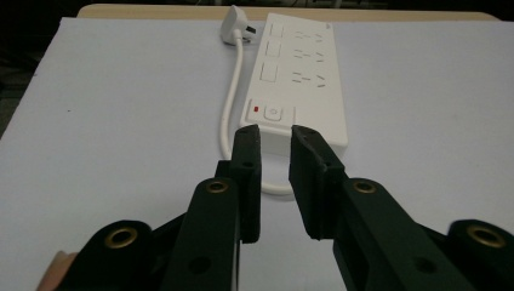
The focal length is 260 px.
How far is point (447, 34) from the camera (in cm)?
42.0
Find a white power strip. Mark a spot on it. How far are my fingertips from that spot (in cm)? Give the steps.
Where the fingertips would meet: at (280, 150), depth ≈ 11.2 cm
White power strip: at (295, 93), depth ≈ 23.3 cm
Forward = object depth − fingertip depth = 23.3 − 11.2 = 12.1 cm
Right of the fingertips ≈ 2.4 cm
Down from the fingertips ≈ -4.8 cm
Distance = √(forward² + right² + down²) = √(12.1² + 2.4² + (-4.8)²) = 13.2 cm
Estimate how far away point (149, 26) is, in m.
0.33
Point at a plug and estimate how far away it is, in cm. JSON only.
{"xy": [236, 29], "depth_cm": 30.3}
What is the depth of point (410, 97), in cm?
29.2
